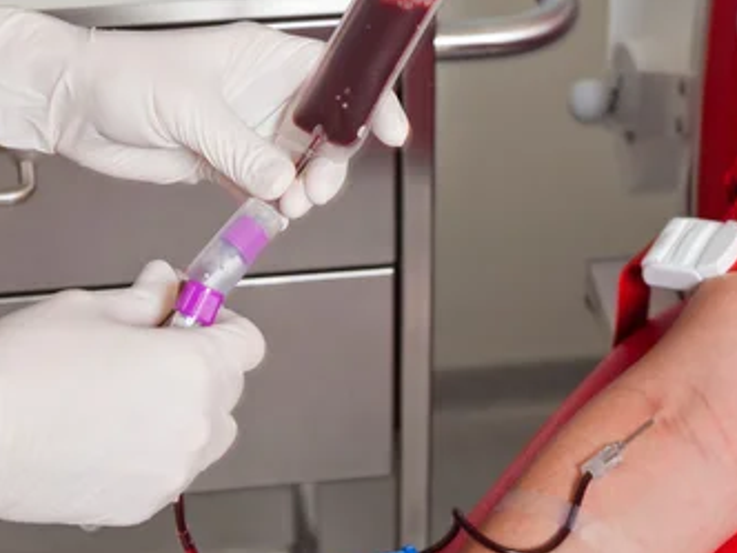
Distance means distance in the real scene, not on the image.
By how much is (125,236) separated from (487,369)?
3.49 ft

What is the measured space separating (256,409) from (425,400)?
16 cm

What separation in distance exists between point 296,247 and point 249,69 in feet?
1.07

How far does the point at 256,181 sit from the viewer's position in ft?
3.06

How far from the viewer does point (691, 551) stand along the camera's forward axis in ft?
2.79

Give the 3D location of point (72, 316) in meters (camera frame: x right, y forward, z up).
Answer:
(-0.17, 0.87, -0.02)

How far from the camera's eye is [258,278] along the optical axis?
136cm

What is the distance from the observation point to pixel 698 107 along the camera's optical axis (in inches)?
55.4

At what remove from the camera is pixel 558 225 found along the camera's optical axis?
249 centimetres

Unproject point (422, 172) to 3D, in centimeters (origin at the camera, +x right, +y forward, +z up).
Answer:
(5, 131, 9)

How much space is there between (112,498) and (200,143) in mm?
251

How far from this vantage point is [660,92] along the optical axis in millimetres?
1490

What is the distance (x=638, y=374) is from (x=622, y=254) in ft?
4.91

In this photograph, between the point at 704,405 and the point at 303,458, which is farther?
the point at 303,458

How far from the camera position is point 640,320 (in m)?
1.02

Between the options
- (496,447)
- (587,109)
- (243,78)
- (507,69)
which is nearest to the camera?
(243,78)

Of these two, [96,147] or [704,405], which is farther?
[96,147]

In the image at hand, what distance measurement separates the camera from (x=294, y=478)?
58.0 inches

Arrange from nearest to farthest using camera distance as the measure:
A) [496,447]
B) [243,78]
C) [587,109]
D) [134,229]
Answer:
[243,78]
[134,229]
[587,109]
[496,447]

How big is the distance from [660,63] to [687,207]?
0.51 feet

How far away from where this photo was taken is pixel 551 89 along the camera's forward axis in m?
2.64

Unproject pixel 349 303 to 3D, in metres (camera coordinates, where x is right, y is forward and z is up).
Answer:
(-0.02, 1.39, -0.02)

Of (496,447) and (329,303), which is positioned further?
(496,447)
